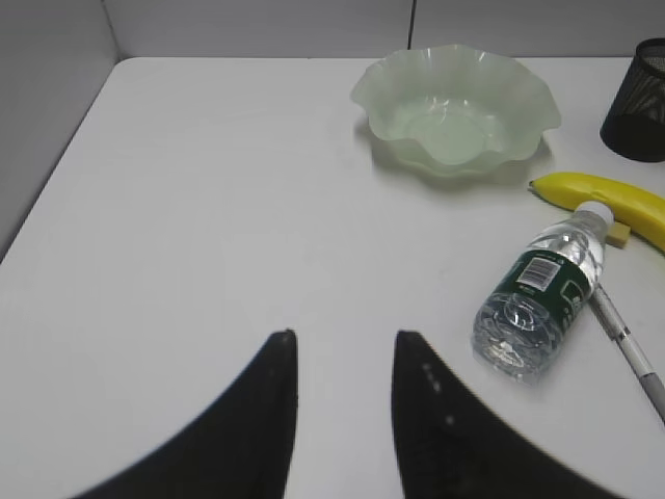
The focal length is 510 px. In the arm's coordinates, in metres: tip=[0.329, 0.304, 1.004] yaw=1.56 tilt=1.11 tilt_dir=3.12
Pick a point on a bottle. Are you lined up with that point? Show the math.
Bottle: pixel (540, 301)
Spot straight below the gripper: below the picture
Gap right in the picture ~ 0.147 m
Gap up in the picture ~ 0.151 m
Picture right, in the arm's axes = (cos(yaw), sin(yaw)) = (cos(1.56), sin(1.56)) = (0.011, 1.000)
Picture up, in the arm's axes = (-sin(yaw), cos(yaw)) = (-1.000, 0.011)
Move = gap right * picture right + gap up * picture up = 0.147 * (0.011, 1.000) + 0.151 * (-1.000, 0.011) = (-0.149, 0.149) m
Target = tip + move = (0.329, 0.304) + (-0.149, 0.149) = (0.180, 0.453) m
Distance to move = sqrt((-0.149)**2 + 0.149**2) = 0.211 m
Lined up (within 0.02 m)? 0.211 >= 0.02, so no
